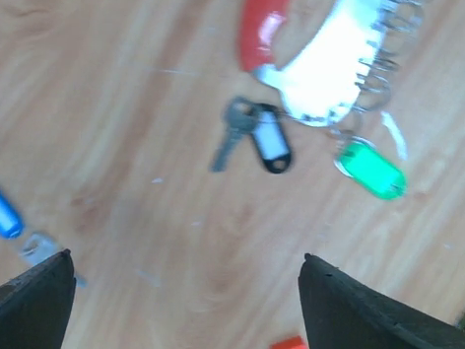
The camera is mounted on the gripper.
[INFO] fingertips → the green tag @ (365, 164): 18.3 centimetres
